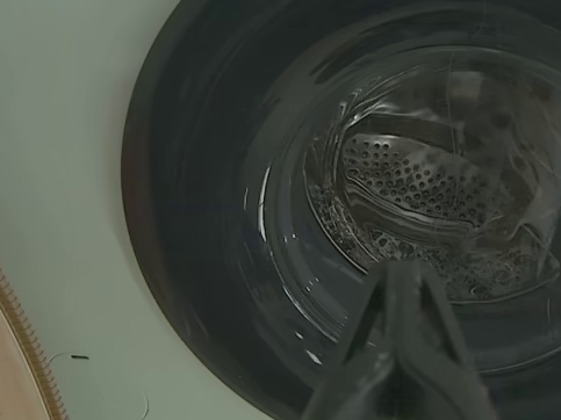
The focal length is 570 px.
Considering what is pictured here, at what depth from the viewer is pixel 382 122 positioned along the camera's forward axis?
0.454 m

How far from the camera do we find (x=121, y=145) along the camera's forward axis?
0.471m

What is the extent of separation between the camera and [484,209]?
1.513ft

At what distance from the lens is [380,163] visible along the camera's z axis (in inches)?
18.62

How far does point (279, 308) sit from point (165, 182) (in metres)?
0.145

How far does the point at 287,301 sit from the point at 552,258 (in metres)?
0.232

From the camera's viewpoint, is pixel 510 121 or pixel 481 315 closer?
pixel 510 121

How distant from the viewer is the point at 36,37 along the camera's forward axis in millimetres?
455

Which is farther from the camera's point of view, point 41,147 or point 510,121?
point 41,147

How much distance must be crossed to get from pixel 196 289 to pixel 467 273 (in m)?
0.234

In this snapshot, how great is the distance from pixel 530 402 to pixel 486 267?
0.130 m

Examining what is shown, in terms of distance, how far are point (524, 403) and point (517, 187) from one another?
0.198 meters

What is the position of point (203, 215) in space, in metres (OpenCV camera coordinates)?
(-0.056, 0.005, 0.455)

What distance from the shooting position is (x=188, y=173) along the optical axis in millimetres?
440

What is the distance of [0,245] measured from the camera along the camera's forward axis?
554 mm

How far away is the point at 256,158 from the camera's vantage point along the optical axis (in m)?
0.447

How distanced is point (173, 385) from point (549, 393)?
0.368 m

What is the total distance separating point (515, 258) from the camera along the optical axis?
463 mm

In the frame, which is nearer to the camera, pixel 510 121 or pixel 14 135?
pixel 510 121

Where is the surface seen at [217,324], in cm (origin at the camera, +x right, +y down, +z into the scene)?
(-5.1, 9.8, 49.2)

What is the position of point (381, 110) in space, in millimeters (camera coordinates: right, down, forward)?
(80, -78, 446)
